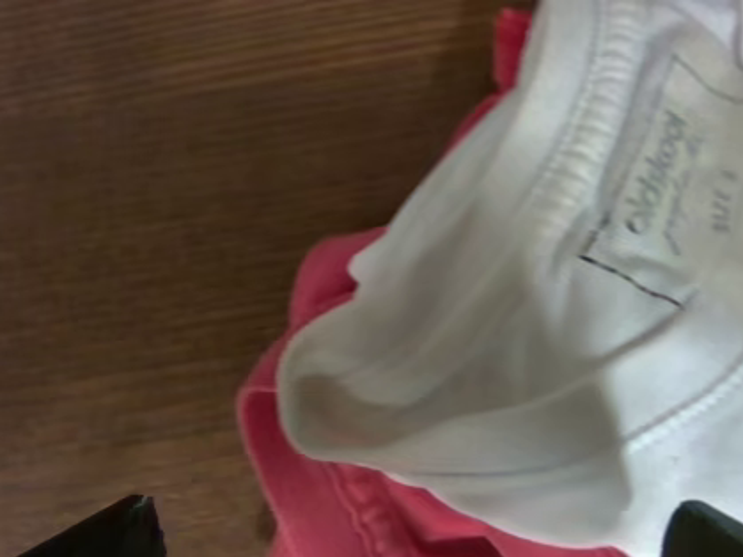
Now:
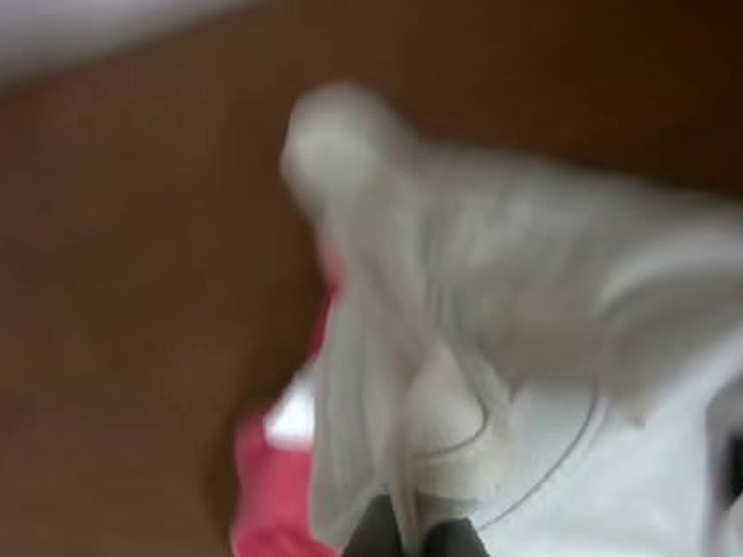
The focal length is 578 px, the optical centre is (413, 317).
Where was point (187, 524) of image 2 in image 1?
[169, 386]
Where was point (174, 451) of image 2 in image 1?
[176, 279]
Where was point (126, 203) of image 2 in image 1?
out of view
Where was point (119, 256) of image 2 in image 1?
out of view
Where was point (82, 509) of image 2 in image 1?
[31, 325]
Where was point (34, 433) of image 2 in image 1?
out of view
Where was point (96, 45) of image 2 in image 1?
out of view
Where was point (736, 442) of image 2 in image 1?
out of view
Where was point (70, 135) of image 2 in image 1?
out of view
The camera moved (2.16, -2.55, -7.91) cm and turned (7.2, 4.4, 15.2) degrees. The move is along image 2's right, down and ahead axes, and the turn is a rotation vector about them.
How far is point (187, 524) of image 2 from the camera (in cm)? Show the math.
Same point in image 1: (169, 386)
Lens distortion: small
Corrected for the turn = (169, 386) rotated by (-7.2, -4.4, -15.2) degrees = (146, 537)
Parallax in x = 146 - 187 = -41 px
Pixels from centre = 146 - 413 = -267 px
Depth = (focal length × move right - pixels from centre × move ahead) / parallax = (578 × 2.16 - (-267) × (-7.91)) / (-41) = (1248.48 - 2111.97) / (-41) = -863.49 / (-41) = 21.1 cm
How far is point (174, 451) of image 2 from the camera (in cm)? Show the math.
Same point in image 1: (176, 279)
Lens distortion: small
Corrected for the turn = (176, 279) rotated by (-7.2, -4.4, -15.2) degrees = (129, 423)
Parallax in x = 129 - 174 = -45 px
Pixels from centre = 129 - 413 = -284 px
Depth = (focal length × move right - pixels from centre × move ahead) / parallax = (578 × 2.16 - (-284) × (-7.91)) / (-45) = (1248.48 - 2246.44) / (-45) = -997.96 / (-45) = 22.2 cm
